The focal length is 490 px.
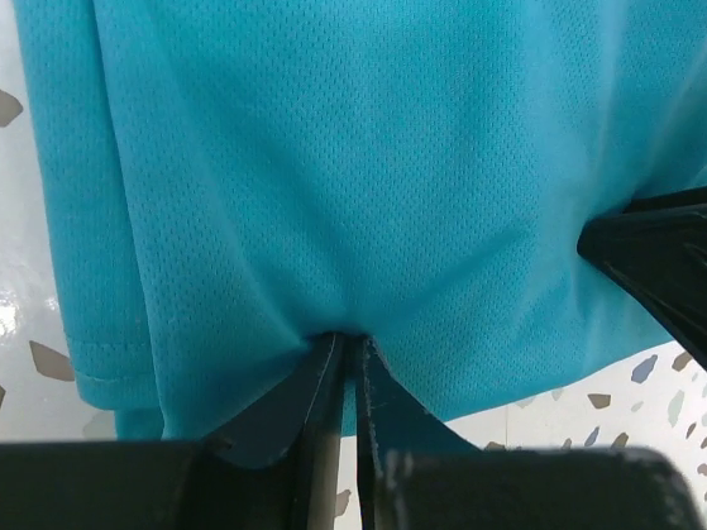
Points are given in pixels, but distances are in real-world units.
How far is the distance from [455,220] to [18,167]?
0.105 metres

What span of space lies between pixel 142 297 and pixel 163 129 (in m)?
0.039

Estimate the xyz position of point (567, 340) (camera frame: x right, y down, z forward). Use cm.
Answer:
(7.6, 2.7, 17.2)

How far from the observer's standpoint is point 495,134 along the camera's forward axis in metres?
0.132

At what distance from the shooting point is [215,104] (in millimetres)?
109

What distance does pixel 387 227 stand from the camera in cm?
12.9

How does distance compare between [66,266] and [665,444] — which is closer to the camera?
[66,266]

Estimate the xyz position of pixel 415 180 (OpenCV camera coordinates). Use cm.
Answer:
(1.6, -2.2, 12.9)

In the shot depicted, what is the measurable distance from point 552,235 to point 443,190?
0.155 feet

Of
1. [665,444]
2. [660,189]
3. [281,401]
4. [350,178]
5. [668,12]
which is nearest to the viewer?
[281,401]

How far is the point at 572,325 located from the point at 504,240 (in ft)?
0.170

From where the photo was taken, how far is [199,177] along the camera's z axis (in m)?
0.109

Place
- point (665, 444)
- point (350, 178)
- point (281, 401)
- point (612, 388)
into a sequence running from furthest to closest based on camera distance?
point (665, 444), point (612, 388), point (350, 178), point (281, 401)

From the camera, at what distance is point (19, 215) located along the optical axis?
0.112m

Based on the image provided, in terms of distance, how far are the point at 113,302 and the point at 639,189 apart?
172mm

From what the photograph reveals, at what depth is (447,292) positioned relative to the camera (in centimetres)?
14.5

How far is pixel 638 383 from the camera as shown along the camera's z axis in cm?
23.3

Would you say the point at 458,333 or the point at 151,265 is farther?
the point at 458,333

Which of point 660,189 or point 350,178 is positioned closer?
point 350,178

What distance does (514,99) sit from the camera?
5.16 inches

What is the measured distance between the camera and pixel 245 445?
72mm

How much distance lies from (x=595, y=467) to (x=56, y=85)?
111mm

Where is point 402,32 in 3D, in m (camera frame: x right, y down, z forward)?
(0.012, -0.057, 0.119)
